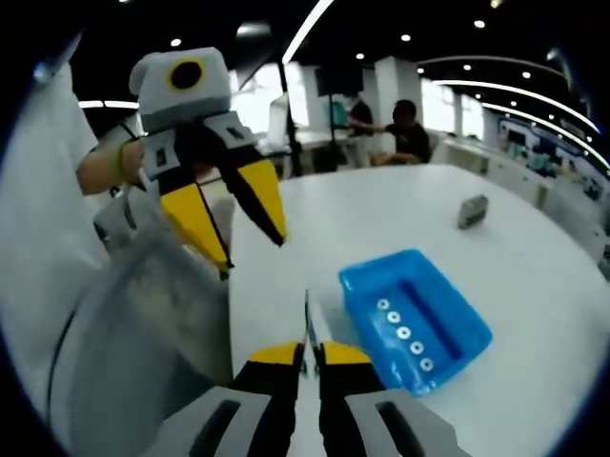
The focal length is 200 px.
Out of the spot at column 450, row 226 and the blue tray seen at column 448, row 329, the one further from the camera is the spot at column 450, row 226.
Out of the spot at column 217, row 85 and the spot at column 408, row 89, the one further from the camera is the spot at column 408, row 89.
Out of the spot at column 299, row 222 and the spot at column 438, row 146, the one further from the camera is the spot at column 438, row 146.
Out of the spot at column 470, row 333 and the spot at column 236, row 232, the one further from the camera is the spot at column 236, row 232.
The straight-line distance between the blue tray seen at column 448, row 329 and the spot at column 408, row 89 is 403.1cm.
The real-world distance between the spot at column 450, row 226 and the spot at column 438, row 146 is approximately 288.0cm.
As the crow flies, the spot at column 470, row 333 to the spot at column 236, row 232 is 47.0cm.
